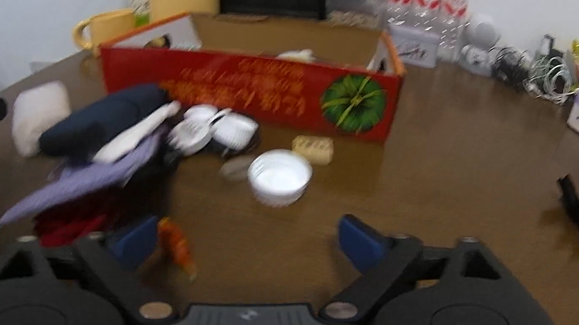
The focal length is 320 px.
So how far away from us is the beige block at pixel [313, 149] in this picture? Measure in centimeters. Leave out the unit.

25.4

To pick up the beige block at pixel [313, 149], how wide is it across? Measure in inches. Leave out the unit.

1.4

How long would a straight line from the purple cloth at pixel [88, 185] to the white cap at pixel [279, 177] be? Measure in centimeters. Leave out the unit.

12.3

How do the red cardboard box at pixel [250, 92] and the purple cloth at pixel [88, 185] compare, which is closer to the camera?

purple cloth

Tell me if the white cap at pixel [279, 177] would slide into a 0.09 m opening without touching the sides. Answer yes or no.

yes

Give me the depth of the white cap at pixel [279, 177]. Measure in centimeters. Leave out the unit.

21.3

